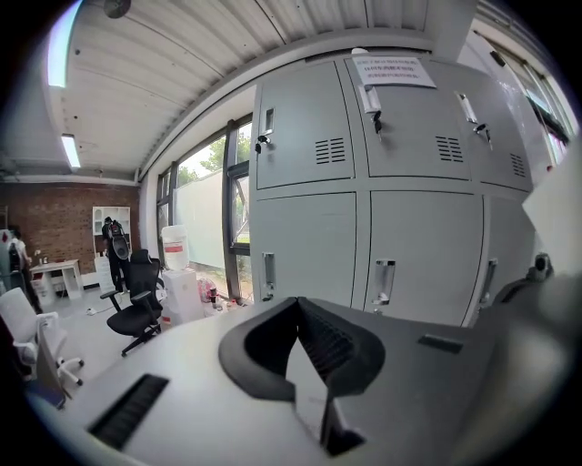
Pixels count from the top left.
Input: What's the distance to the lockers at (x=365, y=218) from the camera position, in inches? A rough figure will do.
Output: 11
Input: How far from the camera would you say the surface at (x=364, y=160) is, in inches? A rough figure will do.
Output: 10
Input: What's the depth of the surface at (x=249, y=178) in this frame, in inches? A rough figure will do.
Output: 15
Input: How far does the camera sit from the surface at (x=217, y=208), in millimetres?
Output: 1537
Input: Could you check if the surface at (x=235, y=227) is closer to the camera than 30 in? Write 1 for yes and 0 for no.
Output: 0
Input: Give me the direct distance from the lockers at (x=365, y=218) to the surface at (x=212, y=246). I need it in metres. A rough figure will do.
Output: 1.84
